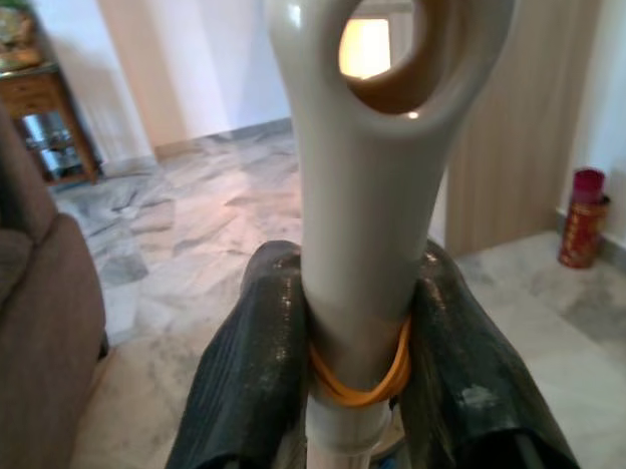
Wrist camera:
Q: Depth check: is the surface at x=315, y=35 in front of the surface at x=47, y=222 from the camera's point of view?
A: Yes.
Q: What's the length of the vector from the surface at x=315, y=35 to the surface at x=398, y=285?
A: 4.4 centimeters.
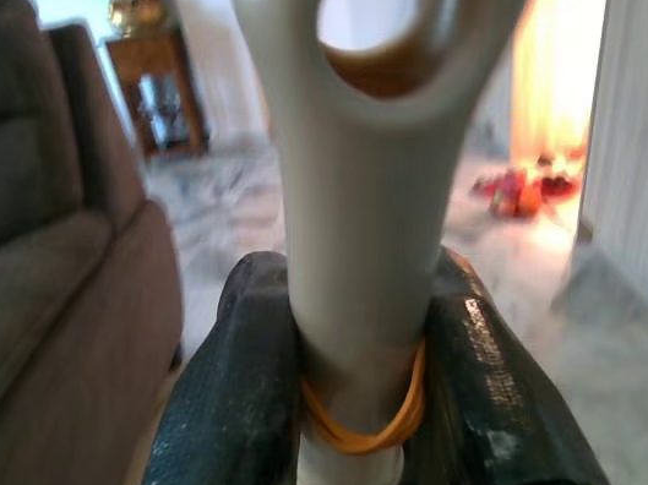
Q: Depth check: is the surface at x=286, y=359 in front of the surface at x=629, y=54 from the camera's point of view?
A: Yes.
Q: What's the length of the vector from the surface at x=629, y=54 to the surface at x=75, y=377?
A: 136.6 centimeters.
